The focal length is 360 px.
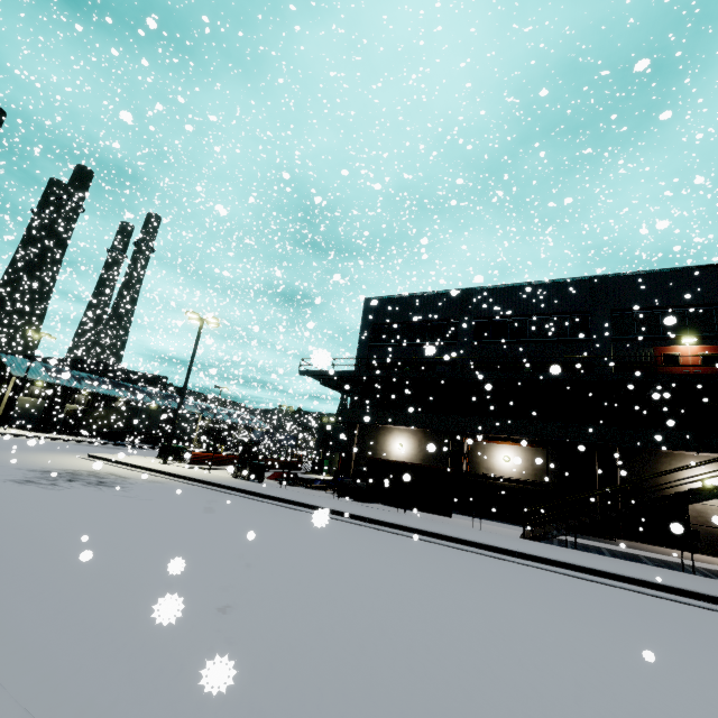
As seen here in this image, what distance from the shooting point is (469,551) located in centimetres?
1095

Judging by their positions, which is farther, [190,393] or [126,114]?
[190,393]

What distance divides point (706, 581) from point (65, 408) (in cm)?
6031

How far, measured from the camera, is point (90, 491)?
12016mm

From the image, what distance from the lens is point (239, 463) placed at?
2205cm

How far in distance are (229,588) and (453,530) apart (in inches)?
370

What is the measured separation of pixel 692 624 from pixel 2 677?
1096cm

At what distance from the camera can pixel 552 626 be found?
6.06 meters

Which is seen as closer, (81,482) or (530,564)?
(530,564)

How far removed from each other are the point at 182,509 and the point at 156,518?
5.37ft

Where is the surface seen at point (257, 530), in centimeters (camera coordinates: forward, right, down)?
(996, -282, 475)

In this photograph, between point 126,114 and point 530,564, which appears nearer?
point 126,114

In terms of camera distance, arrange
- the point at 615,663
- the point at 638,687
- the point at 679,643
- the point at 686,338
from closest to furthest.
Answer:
1. the point at 638,687
2. the point at 615,663
3. the point at 679,643
4. the point at 686,338

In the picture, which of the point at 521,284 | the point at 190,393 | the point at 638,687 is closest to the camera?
the point at 638,687

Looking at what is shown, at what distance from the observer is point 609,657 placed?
17.1 ft

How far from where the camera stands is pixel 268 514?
40.9 ft

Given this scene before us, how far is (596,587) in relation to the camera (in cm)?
899

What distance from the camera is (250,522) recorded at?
10.8 m

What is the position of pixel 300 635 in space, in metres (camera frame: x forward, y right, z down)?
(4.61, -0.76, 3.55)

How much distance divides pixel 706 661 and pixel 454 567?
459cm

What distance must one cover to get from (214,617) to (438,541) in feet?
27.7

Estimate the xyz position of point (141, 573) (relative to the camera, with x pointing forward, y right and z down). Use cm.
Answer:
(585, -354, 350)

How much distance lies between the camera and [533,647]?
5.20m
